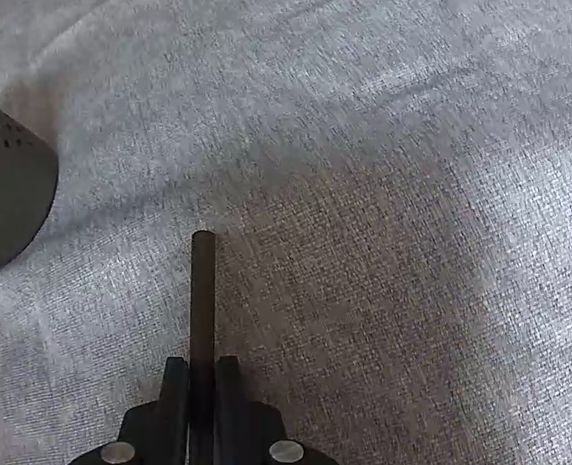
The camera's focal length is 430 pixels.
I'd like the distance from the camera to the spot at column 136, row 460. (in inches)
2.8

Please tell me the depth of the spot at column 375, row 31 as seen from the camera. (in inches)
6.4

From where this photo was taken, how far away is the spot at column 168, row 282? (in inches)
5.6

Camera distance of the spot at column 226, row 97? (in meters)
0.168

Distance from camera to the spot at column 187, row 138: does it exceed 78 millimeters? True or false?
true

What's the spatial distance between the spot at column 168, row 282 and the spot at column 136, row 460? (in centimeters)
7.7

